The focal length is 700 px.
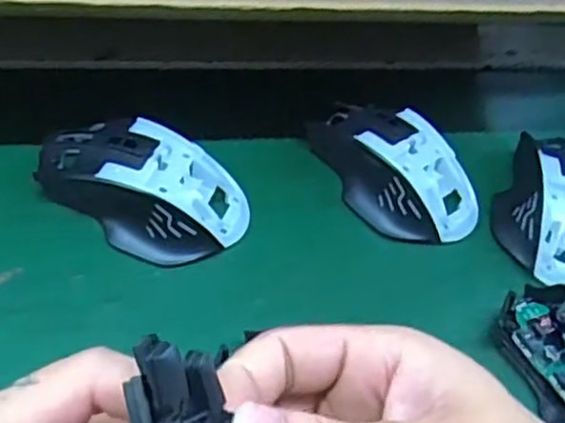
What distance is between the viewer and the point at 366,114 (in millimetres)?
424

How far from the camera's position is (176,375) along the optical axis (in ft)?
0.56

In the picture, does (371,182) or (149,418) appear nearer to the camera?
(149,418)

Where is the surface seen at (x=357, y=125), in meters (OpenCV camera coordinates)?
(0.044, -0.051, 0.415)

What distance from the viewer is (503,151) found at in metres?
0.47

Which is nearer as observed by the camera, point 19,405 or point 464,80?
point 19,405

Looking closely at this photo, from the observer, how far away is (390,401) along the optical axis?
0.691 ft

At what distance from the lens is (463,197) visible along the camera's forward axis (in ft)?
1.39

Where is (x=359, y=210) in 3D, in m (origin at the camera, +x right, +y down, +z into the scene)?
(0.045, -0.001, 0.414)

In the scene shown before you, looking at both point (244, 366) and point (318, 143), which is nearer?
point (244, 366)

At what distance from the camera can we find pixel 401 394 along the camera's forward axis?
21.0 centimetres

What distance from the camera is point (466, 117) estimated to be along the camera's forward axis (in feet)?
1.76

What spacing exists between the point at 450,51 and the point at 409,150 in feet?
0.56

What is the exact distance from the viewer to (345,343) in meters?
0.22

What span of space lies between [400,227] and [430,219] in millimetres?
17

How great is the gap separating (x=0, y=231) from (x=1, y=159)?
0.05 metres

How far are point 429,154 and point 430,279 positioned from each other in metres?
0.07

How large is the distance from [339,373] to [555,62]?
428 millimetres

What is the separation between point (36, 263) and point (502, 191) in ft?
0.91

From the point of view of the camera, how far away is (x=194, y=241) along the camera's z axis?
0.36 m

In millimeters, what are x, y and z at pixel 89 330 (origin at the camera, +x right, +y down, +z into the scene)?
(-91, 56, 328)

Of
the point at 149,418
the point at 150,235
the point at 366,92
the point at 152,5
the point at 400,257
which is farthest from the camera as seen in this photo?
the point at 366,92

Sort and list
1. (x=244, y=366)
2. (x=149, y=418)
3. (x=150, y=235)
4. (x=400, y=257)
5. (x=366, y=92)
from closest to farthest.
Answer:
(x=149, y=418), (x=244, y=366), (x=150, y=235), (x=400, y=257), (x=366, y=92)
